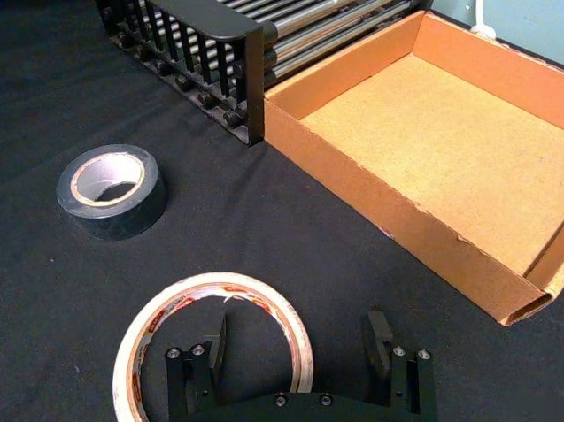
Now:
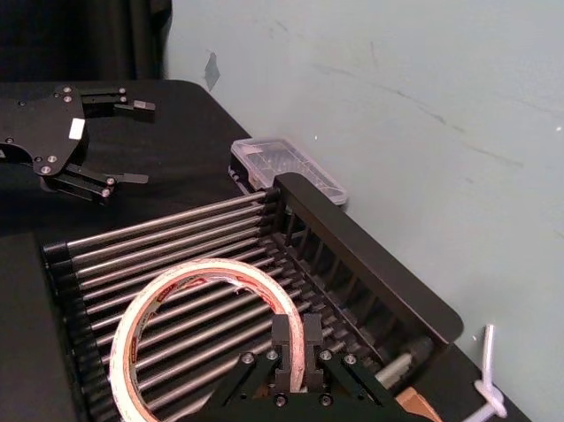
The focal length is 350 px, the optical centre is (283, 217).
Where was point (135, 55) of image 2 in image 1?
out of view
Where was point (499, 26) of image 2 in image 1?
out of view
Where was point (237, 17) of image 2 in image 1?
out of view
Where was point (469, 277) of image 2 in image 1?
out of view
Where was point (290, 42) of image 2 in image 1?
out of view
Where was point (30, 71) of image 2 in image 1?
out of view
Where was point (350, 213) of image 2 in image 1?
out of view
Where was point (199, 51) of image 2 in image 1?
out of view
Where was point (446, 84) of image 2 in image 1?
out of view
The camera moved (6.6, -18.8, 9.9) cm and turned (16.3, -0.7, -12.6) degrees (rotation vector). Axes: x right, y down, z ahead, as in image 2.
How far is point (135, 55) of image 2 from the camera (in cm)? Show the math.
In image 1: out of view, so can't triangulate
Depth ≈ 82.6 cm
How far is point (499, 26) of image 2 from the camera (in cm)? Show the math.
In image 1: out of view, so can't triangulate
Depth ≈ 26.0 cm
